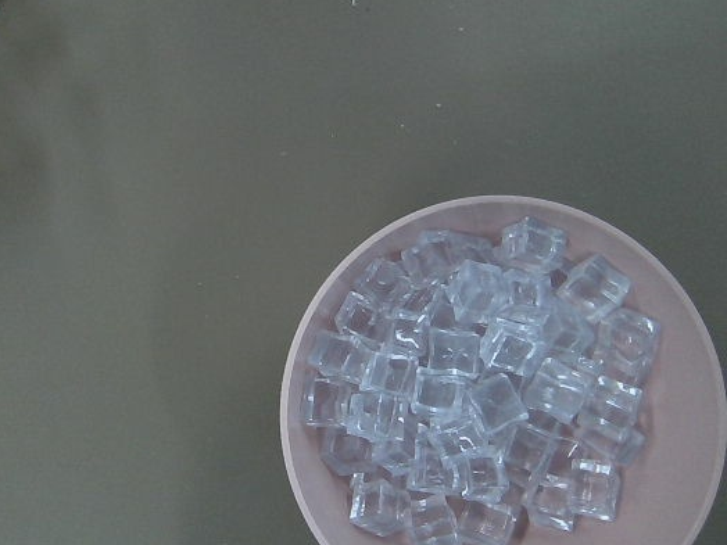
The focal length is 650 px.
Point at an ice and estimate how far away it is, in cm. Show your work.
Pixel: (595, 287)
Opposite edges: (573, 269), (616, 307)
Apparent size = √((616 - 573)² + (307 - 269)²) = 57 px
Physical size ≈ 2.8 cm
Distance = focal length · physical size / apparent size = 650 · 2.8 / 57 = 31.9 cm
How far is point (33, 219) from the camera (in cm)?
39.9
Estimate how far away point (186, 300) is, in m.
0.393
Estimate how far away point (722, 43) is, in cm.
39.0
